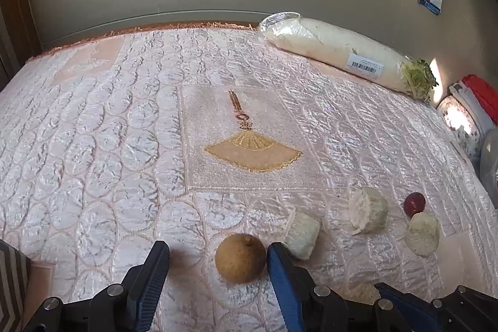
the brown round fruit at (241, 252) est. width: 26 millimetres
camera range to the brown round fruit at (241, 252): 109 millimetres
